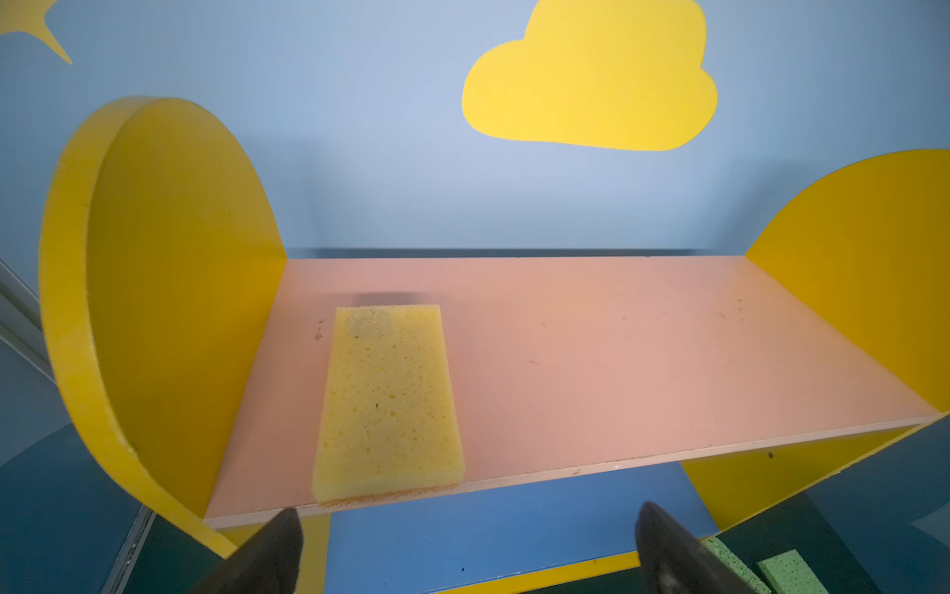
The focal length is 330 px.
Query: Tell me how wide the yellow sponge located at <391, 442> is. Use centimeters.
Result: 7.2 cm.
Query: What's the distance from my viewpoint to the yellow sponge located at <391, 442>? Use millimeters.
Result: 177 mm.
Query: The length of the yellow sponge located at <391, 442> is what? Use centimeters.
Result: 11.5 cm.
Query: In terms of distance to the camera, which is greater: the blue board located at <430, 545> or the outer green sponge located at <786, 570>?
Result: The outer green sponge.
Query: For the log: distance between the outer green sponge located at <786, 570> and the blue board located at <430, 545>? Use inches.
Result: 22.6 in.
